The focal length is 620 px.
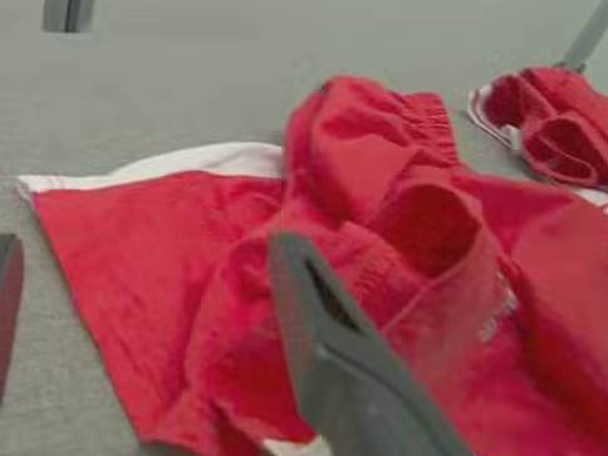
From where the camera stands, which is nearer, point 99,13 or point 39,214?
point 39,214

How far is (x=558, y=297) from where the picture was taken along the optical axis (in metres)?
0.266

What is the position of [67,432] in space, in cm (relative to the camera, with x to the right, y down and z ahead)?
(-7.3, 6.5, 18.4)

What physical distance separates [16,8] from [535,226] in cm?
60.0

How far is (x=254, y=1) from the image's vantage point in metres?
0.842

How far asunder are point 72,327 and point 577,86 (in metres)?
0.407

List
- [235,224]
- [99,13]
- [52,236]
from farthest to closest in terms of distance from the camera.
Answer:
[99,13], [235,224], [52,236]

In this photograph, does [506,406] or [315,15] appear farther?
[315,15]

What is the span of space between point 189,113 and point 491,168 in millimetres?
205

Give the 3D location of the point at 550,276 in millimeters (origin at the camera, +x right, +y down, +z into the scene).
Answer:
(96, 19, 274)

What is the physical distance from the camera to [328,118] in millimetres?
305

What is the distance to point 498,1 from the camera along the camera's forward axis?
112.0 centimetres

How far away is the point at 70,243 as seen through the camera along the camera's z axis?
0.762ft

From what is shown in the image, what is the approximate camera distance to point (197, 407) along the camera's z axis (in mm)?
194

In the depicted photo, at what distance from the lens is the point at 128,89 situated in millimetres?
363

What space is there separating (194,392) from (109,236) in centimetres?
8.0

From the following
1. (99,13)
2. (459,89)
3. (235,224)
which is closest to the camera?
(235,224)

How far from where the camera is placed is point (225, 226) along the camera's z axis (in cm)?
27.5

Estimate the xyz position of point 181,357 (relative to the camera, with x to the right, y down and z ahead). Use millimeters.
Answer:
(-44, 46, 218)

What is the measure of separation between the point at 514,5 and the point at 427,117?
89.8 cm

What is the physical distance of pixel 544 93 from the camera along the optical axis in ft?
1.550

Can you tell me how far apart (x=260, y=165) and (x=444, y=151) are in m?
0.104

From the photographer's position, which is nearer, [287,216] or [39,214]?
[39,214]
